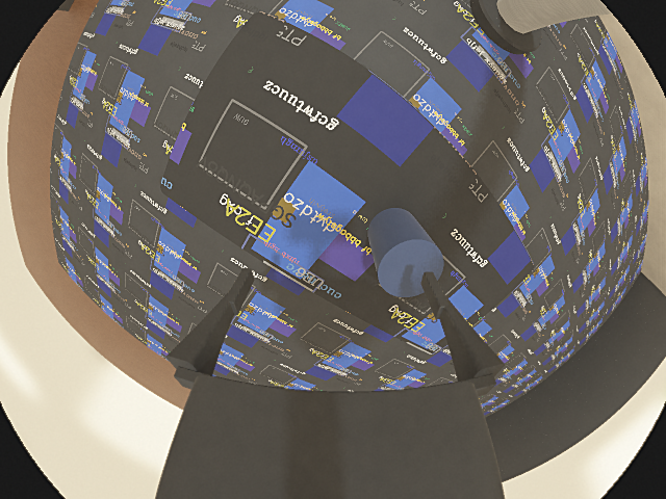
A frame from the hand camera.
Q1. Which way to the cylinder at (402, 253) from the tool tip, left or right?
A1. Right.

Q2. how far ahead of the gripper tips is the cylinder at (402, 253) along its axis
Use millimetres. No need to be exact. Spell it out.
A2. Thirty-one millimetres.

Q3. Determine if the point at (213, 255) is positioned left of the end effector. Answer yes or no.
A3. Yes.

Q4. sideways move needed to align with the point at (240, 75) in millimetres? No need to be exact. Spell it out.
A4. Ninety-two millimetres left.

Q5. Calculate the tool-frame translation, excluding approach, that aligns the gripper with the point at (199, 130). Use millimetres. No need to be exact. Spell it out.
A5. One hundred forty-one millimetres left / ninety-seven millimetres up.

